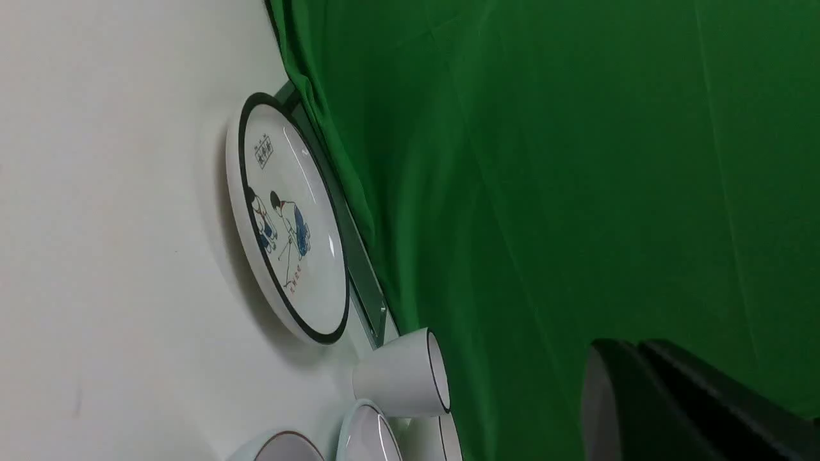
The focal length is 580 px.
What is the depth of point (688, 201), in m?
0.694
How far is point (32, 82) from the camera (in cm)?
22.9
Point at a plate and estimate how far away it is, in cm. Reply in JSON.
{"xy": [277, 187], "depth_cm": 44.3}
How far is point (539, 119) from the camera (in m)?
0.640
